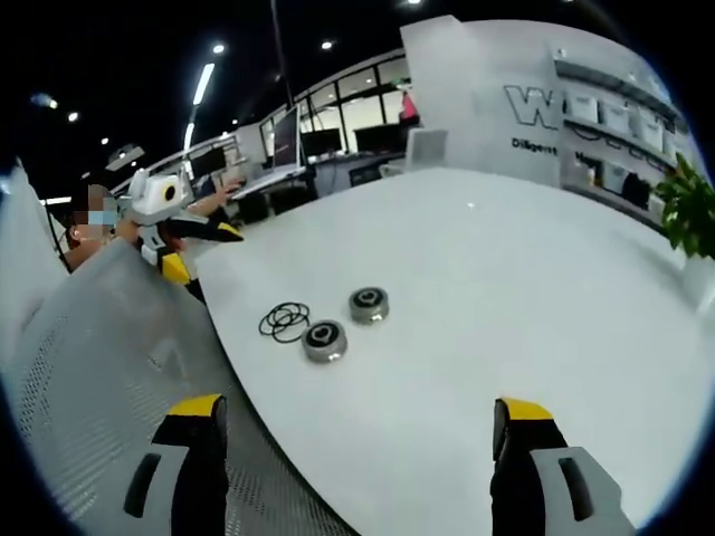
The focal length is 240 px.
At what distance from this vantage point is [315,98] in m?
3.581

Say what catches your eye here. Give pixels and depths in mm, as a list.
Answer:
- wheels [322, 341]: 203 mm

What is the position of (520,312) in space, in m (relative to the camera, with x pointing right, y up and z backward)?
(0.174, -0.029, -0.215)

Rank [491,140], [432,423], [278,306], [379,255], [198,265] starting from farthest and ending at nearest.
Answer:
[491,140] > [198,265] > [379,255] > [278,306] > [432,423]

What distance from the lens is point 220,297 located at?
12.98 inches

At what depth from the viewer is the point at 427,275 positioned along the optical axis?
29.7 centimetres

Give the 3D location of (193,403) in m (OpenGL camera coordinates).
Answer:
(-0.079, -0.056, -0.081)

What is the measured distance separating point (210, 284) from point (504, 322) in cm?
45.8

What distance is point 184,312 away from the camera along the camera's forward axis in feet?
0.910

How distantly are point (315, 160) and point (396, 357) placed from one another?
2.976m

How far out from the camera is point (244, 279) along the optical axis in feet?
1.195

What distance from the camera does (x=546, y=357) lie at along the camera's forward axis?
0.160 metres

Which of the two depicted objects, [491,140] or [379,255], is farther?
[491,140]

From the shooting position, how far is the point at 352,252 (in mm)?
378

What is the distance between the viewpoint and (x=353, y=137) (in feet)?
12.016

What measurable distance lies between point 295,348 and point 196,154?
6.105 meters

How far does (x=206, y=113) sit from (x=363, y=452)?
539.8cm

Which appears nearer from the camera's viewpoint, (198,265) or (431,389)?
(431,389)
